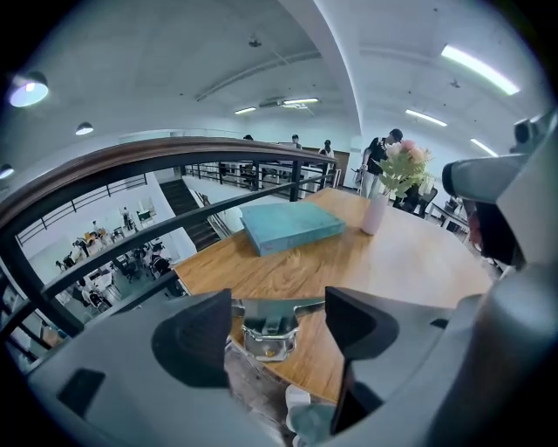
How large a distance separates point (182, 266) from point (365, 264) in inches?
14.08

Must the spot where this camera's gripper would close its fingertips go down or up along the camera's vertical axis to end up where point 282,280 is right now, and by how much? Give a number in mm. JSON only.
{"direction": "down", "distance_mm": 37}

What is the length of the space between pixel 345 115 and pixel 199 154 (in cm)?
527.7

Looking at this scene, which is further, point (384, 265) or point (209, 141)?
point (209, 141)

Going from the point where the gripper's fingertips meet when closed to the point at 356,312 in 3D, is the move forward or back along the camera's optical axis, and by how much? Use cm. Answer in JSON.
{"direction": "back", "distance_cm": 5.8}

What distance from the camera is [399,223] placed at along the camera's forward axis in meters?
0.486

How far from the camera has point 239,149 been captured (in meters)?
0.414

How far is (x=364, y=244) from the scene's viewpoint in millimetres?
312

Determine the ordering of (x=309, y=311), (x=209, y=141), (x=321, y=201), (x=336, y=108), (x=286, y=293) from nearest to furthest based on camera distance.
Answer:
(x=309, y=311), (x=286, y=293), (x=209, y=141), (x=321, y=201), (x=336, y=108)

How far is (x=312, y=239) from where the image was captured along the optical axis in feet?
0.983

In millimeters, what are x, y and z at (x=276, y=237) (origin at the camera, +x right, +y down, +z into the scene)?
(-6, 24, 251)

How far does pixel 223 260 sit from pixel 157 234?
25.3 centimetres

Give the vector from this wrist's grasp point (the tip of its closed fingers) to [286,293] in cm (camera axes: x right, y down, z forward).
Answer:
(0.2, 4.9, 7.1)

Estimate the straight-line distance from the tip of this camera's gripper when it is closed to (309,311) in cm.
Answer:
8.5

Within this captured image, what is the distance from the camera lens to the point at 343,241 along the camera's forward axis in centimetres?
31.7

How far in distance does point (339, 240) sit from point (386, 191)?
0.655ft

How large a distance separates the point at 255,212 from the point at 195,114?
6033 mm

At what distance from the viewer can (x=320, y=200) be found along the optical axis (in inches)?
23.89

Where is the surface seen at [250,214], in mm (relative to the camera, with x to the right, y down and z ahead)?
(-73, -25, 323)

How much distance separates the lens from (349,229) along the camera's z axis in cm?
37.8

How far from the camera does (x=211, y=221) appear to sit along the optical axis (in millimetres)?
4495

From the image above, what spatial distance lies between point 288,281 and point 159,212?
3707 millimetres

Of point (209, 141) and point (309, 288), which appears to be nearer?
point (309, 288)

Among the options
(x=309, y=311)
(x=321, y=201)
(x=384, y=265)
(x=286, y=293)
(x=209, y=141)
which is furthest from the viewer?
(x=321, y=201)

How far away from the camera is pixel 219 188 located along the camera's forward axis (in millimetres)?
3592

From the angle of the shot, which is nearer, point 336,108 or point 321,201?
point 321,201

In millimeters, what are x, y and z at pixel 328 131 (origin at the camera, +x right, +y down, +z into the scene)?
(1691, -3257, 3894)
